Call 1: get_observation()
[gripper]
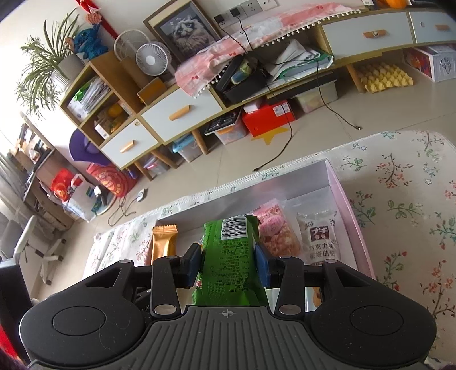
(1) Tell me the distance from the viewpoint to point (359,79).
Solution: Point (359,79) sits about 732 millimeters away.
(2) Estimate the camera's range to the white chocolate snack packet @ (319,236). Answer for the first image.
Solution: Around 181 millimeters.
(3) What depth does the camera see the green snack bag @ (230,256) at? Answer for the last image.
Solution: Close to 122 millimeters.
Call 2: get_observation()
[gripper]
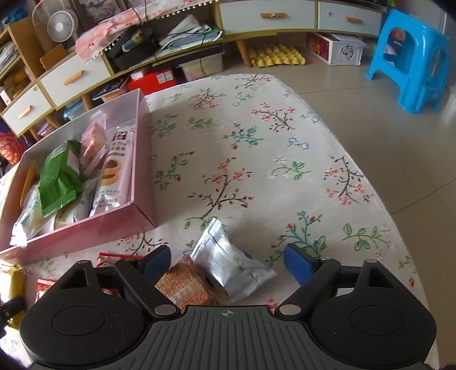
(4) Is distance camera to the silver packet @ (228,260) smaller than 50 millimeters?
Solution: nope
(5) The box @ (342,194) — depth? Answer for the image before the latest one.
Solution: That's 179 millimeters.
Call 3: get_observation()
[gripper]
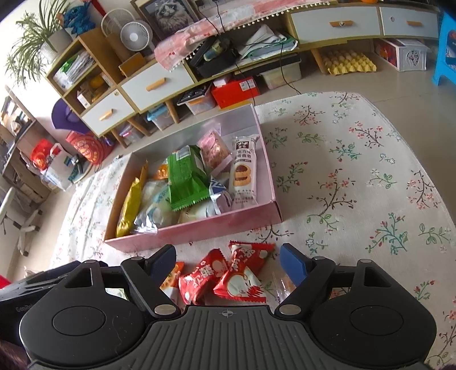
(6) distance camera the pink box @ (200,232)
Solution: Estimated at 243 millimeters.
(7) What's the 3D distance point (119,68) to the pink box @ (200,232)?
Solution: I get 1049 millimeters.
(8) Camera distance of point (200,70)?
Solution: Maybe 876 millimeters.
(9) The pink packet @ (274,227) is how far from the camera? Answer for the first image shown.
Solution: Around 204 millimeters.
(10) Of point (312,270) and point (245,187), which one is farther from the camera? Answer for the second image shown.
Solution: Point (245,187) lies farther out.
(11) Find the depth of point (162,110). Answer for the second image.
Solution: The depth is 278 millimeters.
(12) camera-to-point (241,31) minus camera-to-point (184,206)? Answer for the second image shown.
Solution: 548 millimeters.
